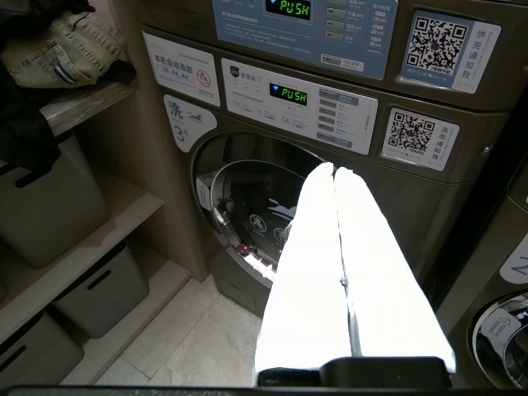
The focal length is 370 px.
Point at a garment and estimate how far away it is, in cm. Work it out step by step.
Location: (61, 58)
Edge pixels: (15, 80), (114, 29)
Apparent size = √((114 − 15)² + (80 − 29)²) = 111 px
Physical size ≈ 19.7 cm
Depth = focal length × physical size ÷ apparent size = 370 × 19.7 ÷ 111 = 65.7 cm
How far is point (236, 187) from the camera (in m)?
0.870
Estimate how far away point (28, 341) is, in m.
0.976
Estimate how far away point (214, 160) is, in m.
0.834
